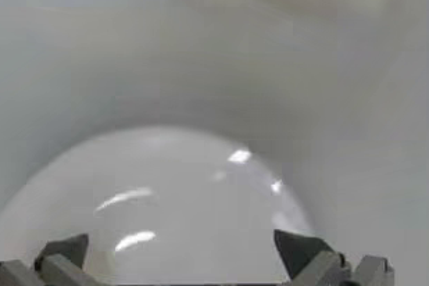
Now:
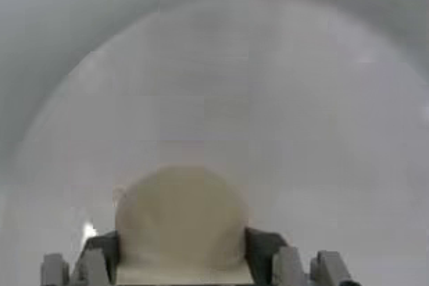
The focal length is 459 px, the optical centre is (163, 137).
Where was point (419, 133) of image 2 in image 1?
[283, 227]
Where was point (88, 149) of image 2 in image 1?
[43, 224]
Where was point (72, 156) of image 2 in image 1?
[32, 229]
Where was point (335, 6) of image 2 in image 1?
[231, 131]
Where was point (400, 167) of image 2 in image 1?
[269, 249]
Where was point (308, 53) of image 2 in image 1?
[206, 166]
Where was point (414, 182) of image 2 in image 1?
[278, 260]
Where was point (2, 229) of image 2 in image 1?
out of view
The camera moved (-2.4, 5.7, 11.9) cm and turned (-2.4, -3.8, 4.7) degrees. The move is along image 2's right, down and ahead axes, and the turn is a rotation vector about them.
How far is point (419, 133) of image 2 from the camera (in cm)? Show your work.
Match in image 1: (283, 227)
Lens distortion: small
Without the rotation = (283, 227) rotated by (2.4, 3.8, -4.7) degrees = (321, 197)
Parallax in x = 321 - 419 = -98 px
Pixels from centre = 321 - 163 = 158 px
Depth = (focal length · move right - pixels from centre · move ahead) / parallax = (459 · (-2.4) - 158 · 11.9) / (-98) = (-1101.6 - 1880.2) / (-98) = -2981.8 / (-98) = 30.4 cm
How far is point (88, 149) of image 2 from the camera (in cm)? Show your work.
Match in image 1: (43, 224)
Lens distortion: small
Without the rotation = (43, 224) rotated by (2.4, 3.8, -4.7) degrees = (82, 211)
Parallax in y = 211 - 149 = 62 px
Pixels from centre = 211 - 137 = 74 px
Depth = (focal length · move down - pixels from centre · move ahead) / parallax = (459 · 5.7 - 74 · 11.9) / 62 = (2616.3 - 880.6) / 62 = 1735.7 / 62 = 28.0 cm
